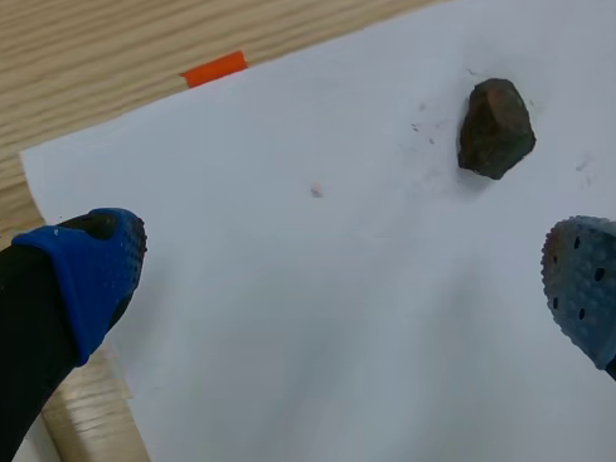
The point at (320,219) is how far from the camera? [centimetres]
16.9 cm.
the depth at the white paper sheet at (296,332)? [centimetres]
17.8 cm.
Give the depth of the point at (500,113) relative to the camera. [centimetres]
14.6 cm.
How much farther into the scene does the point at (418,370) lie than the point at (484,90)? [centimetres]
3.0 cm.
